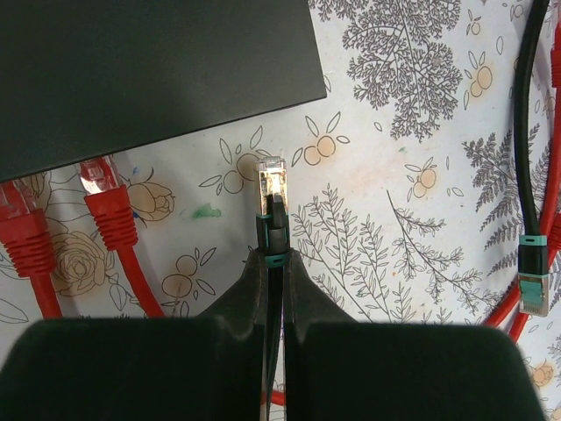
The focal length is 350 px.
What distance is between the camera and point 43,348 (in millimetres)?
33

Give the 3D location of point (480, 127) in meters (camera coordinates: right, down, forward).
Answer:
(0.107, -0.047, 0.183)

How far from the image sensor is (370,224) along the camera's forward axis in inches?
6.86

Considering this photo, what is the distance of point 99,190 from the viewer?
0.393 ft

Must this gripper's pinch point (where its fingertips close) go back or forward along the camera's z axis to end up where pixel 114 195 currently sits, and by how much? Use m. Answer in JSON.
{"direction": "back", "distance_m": 0.029}

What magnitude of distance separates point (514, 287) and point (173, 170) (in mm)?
214

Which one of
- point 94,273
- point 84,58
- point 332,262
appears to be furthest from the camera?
point 332,262

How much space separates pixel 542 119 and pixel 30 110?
0.244 m

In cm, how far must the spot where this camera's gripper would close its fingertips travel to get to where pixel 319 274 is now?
3.2

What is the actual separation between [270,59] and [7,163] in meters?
0.090

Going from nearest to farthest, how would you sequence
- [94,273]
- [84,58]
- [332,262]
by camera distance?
[84,58]
[94,273]
[332,262]

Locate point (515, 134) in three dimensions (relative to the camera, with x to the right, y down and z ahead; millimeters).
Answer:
(127, -43, 184)

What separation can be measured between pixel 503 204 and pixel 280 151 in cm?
14.0

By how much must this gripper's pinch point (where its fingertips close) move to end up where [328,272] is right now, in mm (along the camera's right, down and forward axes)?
(25, 10, 23)

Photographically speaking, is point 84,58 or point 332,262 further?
point 332,262

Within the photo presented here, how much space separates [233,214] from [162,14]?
79 millimetres

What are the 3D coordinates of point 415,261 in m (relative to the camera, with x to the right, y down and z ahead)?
(0.074, 0.026, 0.188)

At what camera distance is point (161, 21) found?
10.7cm

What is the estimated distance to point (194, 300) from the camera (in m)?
0.154

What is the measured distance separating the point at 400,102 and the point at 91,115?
0.436ft

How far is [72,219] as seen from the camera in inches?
5.25

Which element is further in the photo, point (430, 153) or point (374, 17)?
point (430, 153)

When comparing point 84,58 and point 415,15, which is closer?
point 84,58

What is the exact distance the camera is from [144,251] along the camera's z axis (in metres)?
0.144

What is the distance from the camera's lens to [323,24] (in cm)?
14.7

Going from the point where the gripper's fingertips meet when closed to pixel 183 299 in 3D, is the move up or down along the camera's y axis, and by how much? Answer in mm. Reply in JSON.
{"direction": "down", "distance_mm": 19}

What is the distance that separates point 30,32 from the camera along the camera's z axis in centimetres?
9.8
